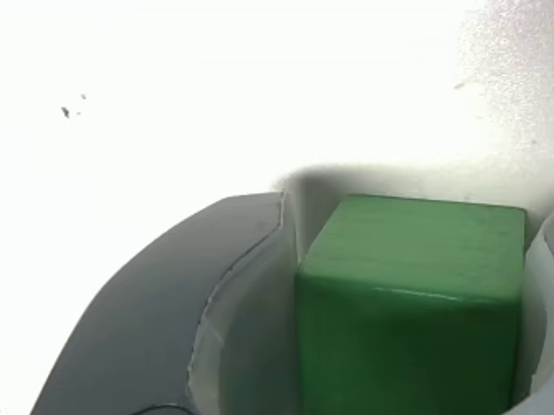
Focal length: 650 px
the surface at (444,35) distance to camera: 13.0 cm.
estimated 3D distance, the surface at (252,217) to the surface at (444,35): 5.5 cm.
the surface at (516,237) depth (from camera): 12.5 cm.
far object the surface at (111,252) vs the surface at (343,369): The surface at (111,252).
